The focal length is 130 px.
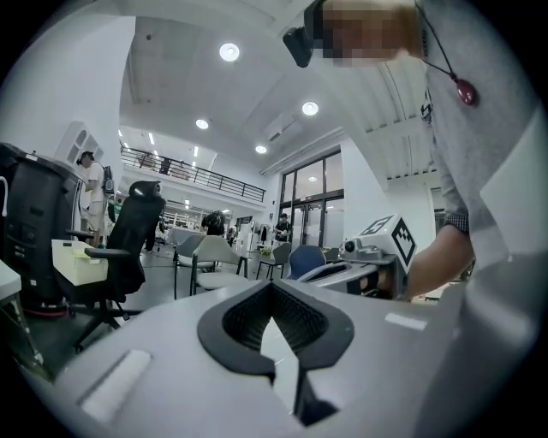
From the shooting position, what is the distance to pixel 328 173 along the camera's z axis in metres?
4.753

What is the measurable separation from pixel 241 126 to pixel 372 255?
6564 millimetres

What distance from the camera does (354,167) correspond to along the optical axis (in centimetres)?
356.0

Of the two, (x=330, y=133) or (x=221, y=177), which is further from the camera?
(x=221, y=177)

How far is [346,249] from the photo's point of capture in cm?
18.9

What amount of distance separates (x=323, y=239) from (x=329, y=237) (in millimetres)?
256

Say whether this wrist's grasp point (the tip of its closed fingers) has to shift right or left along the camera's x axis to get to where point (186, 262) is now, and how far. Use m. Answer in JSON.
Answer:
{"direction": "left", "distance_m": 0.985}

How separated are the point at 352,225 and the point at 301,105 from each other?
4441mm

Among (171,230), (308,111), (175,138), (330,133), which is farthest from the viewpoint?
(175,138)

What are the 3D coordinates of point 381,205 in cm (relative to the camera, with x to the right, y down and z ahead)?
(295.5, -28.7, 282.1)

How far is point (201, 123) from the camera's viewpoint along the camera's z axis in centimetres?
408.8

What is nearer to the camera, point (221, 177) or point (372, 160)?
point (372, 160)

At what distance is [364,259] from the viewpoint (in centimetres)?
15.0

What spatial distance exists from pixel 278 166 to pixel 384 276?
23.043 ft

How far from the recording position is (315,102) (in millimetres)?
3414

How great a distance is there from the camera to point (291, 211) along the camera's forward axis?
591.2cm

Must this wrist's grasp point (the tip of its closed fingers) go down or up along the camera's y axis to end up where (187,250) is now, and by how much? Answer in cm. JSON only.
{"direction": "down", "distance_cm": 30.2}

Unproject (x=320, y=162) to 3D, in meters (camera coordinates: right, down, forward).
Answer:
(2.165, -2.327, 5.154)

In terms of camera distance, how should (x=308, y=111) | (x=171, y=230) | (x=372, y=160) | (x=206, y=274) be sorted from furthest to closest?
(x=308, y=111)
(x=171, y=230)
(x=372, y=160)
(x=206, y=274)

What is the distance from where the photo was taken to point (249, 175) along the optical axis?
23.477 ft

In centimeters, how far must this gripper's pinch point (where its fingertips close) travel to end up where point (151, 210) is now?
99.4

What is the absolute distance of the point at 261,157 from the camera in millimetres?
7034

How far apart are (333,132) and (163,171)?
7.222 meters

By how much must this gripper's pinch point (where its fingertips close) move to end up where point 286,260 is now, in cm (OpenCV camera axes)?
(27.4, 74.1, 213.0)

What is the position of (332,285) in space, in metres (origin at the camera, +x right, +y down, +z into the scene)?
(0.063, 0.070, 0.115)

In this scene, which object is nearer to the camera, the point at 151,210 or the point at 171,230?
the point at 151,210

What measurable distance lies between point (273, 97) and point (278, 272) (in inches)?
224.63
